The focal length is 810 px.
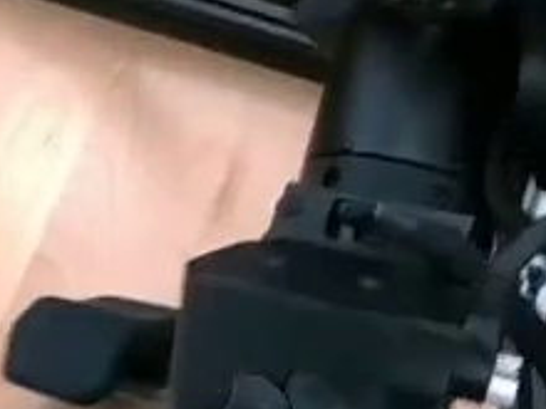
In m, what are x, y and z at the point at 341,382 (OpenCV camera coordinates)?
(0.013, 0.035, 0.154)

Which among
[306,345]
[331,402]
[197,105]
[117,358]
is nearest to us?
[331,402]

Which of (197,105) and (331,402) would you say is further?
(197,105)

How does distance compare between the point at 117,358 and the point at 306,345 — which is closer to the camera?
the point at 306,345

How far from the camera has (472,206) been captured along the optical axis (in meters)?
0.203

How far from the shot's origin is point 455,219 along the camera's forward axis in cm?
19.3

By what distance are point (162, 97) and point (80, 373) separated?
19.4cm

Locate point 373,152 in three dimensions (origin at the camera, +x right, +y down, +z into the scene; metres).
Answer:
(0.024, -0.012, 0.202)

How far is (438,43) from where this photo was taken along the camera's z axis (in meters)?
0.207

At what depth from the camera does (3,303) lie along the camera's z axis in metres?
0.288

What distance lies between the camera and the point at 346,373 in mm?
154

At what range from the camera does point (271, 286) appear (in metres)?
0.159

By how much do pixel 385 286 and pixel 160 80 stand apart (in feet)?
0.828

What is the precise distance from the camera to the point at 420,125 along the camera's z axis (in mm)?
203

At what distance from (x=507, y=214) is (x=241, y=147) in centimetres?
18.6

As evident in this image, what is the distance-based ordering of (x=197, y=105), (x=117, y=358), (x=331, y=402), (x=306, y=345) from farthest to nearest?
(x=197, y=105) > (x=117, y=358) > (x=306, y=345) > (x=331, y=402)

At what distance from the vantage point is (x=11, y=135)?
346 mm

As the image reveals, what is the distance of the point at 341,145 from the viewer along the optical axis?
0.207 metres

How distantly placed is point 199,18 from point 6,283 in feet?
0.592

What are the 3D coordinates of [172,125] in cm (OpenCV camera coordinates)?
(-4.7, -3.6, 37.4)

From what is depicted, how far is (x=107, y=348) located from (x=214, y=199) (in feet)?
0.448
